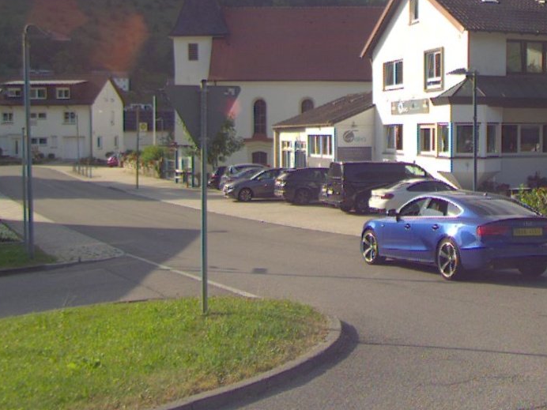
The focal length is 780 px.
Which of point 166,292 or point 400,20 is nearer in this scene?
point 166,292

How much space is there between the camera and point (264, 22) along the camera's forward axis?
2629 inches

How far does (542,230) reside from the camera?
1147cm

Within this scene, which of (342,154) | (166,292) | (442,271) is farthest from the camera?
(342,154)

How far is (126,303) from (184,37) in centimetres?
5986

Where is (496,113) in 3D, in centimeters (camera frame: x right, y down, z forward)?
(893, -353, 3026)

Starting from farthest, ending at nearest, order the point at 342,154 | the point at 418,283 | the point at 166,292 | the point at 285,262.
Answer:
the point at 342,154 → the point at 285,262 → the point at 418,283 → the point at 166,292

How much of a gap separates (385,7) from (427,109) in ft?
21.7

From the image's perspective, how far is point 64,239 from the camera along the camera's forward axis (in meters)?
20.0

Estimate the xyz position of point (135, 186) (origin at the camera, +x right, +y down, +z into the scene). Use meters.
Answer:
(-7.74, -1.03, 45.56)

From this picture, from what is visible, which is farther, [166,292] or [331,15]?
[331,15]

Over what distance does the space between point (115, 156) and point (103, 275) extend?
65816 millimetres

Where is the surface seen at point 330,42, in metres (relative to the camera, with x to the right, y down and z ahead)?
(4.92, -13.16, 64.94)

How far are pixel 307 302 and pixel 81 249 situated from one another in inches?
389

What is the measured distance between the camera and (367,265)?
1381cm

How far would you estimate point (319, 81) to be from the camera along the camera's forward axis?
208 ft

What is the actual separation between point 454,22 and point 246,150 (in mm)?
35887

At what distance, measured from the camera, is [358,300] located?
32.6ft

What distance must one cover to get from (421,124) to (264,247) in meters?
20.1

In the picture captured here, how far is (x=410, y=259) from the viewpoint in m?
14.3

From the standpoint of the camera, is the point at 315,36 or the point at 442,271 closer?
the point at 442,271

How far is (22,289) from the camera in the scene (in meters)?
13.3

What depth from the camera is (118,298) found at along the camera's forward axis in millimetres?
10386
